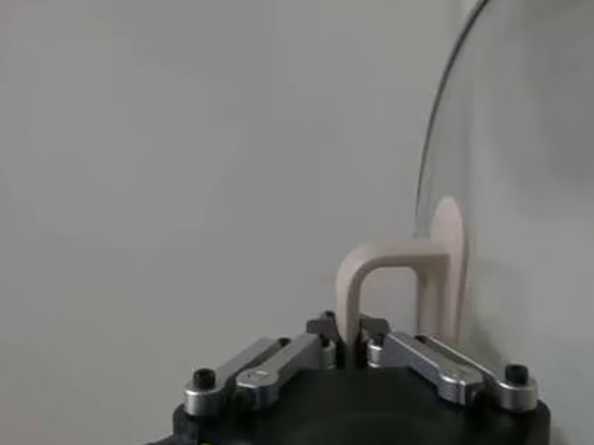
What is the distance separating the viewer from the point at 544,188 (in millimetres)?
396

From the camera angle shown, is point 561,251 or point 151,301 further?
point 151,301

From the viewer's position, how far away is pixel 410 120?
0.62 metres

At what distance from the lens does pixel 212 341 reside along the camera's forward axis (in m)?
0.68

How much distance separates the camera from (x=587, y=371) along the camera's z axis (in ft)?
1.14

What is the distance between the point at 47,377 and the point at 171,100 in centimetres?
43.9

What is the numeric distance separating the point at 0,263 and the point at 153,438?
0.33 metres

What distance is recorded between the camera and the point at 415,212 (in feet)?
2.09

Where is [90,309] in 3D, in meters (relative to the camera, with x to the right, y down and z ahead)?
(-0.292, 0.123, 0.683)

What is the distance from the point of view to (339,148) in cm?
62.8

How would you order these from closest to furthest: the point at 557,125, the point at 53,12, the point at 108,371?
the point at 557,125 → the point at 53,12 → the point at 108,371

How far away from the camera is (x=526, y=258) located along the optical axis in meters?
0.45

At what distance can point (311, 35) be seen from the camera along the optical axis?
1.986ft

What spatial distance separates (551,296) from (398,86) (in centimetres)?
33.6

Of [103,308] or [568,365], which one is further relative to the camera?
[103,308]

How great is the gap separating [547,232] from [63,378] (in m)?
0.67

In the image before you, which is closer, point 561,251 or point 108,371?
point 561,251

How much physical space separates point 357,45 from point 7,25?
46.2cm

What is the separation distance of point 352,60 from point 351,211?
7.82 inches

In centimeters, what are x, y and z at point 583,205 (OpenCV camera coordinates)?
(21.4, -1.3, 33.8)

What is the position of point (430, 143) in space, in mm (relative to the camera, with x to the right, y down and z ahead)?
(180, -106, 622)

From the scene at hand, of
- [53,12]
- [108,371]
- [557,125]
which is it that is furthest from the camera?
[108,371]

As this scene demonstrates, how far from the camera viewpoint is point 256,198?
644 millimetres
